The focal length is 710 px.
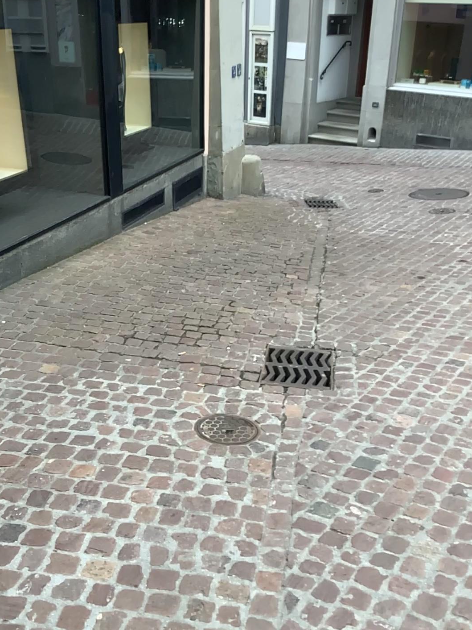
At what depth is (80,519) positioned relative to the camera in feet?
8.07

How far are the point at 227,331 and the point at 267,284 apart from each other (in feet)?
2.80

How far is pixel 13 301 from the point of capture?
4410 mm

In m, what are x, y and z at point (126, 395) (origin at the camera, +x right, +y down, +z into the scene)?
(-0.52, 0.38, 3.36)

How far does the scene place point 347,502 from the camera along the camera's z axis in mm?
2598

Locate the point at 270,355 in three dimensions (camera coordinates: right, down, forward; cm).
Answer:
(19, 22, 388)

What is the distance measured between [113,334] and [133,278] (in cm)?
93

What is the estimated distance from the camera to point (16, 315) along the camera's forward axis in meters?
4.22

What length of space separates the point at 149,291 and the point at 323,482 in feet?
7.47

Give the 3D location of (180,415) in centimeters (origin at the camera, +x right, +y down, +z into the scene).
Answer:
(-25, 46, 322)

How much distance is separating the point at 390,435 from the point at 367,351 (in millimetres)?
950

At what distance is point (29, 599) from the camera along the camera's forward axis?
2094mm

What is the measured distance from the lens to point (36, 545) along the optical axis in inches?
91.3

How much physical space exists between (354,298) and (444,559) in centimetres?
264

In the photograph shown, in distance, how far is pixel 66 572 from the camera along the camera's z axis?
2.21m

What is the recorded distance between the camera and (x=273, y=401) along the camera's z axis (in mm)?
3385

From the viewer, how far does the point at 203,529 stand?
2447 millimetres
